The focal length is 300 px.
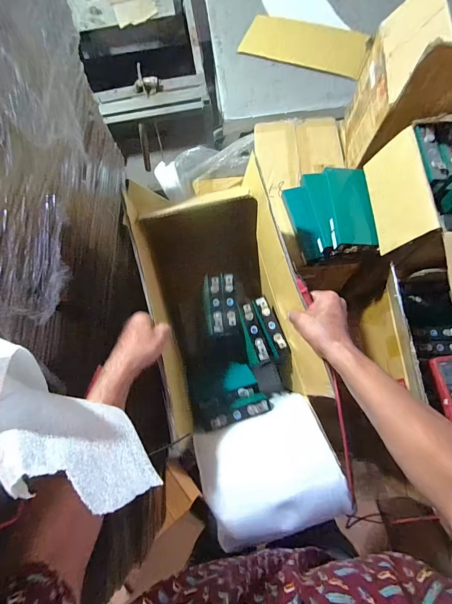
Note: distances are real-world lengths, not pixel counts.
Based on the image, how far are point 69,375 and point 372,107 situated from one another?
34.44 inches

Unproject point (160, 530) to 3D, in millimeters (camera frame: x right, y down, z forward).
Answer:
(-243, 848, 1127)

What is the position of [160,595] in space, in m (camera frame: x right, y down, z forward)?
(-0.060, 0.269, 0.278)

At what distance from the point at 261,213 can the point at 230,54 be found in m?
0.951

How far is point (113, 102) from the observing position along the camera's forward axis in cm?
96.5

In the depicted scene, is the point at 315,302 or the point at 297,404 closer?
the point at 315,302

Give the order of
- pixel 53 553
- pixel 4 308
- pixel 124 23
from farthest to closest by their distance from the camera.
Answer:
pixel 124 23, pixel 4 308, pixel 53 553

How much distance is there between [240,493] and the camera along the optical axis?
1.703 feet

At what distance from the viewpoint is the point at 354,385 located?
1.410ft

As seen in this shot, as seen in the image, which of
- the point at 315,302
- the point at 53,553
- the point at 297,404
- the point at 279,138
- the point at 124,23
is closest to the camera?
the point at 53,553

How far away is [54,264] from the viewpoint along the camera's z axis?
514 mm

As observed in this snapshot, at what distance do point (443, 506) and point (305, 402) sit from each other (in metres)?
0.260

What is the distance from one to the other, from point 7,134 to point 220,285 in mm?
427

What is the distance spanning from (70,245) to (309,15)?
1285 millimetres

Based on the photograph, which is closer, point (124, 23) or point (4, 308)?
point (4, 308)

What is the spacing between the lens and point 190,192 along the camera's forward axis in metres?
1.016

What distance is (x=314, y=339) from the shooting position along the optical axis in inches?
18.27

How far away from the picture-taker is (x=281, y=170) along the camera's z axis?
2.845 feet

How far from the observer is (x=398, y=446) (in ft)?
1.244

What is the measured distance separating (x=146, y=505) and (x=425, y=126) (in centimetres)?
116.8

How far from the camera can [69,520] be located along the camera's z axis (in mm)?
303

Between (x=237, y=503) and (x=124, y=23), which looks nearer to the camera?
(x=237, y=503)

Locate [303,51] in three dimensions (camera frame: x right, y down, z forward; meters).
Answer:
(0.285, -0.917, 1.113)
